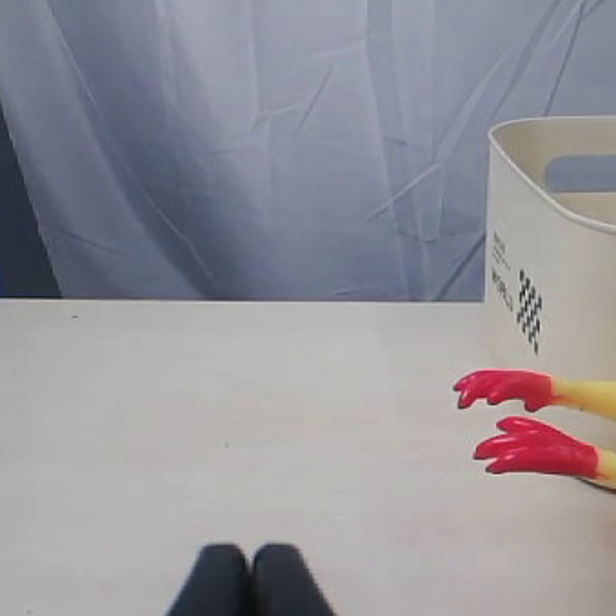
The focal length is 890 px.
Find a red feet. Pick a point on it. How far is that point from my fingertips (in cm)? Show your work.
Where the fingertips would meet: at (255, 606), depth ≈ 12.0 cm
Red feet: at (529, 446), depth ≈ 35.3 cm
Ahead = object depth - fingertip depth = 35.3 - 12.0 = 23.3 cm
Right of the fingertips ≈ 11.1 cm
Down from the fingertips ≈ -0.1 cm
Total distance = sqrt(ahead^2 + right^2 + down^2) = sqrt(23.3^2 + 11.1^2 + (-0.1)^2) = 25.8 cm
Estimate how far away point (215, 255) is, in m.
0.908
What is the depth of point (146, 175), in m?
0.889
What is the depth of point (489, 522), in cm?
44.9
